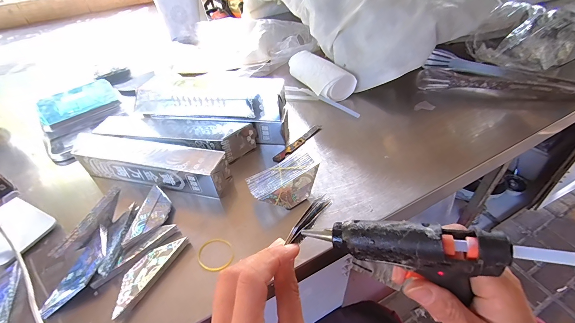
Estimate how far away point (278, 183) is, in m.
0.315
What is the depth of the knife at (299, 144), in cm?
41.0
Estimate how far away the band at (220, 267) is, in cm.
28.3
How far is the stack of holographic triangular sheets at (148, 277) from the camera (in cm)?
27.0
